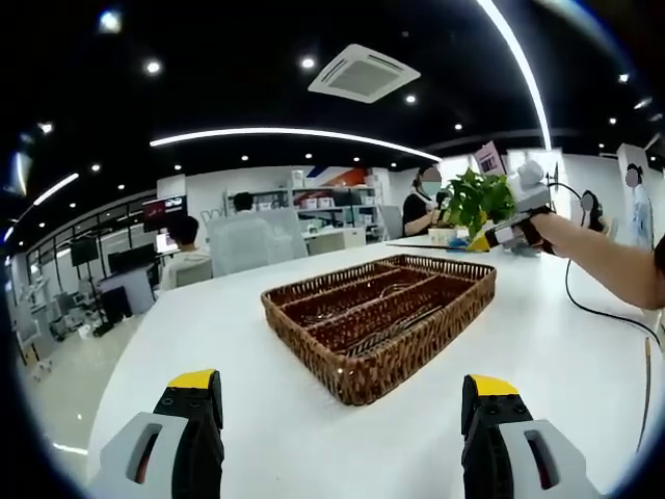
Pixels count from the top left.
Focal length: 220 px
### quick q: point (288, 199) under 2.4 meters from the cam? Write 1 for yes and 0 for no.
0

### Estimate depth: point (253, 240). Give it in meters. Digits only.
0.93

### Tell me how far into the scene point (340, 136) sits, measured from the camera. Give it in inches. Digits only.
142

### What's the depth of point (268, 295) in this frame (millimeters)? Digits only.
347

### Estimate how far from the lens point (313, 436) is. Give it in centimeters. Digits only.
13

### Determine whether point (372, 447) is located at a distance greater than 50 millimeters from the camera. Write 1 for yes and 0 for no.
1

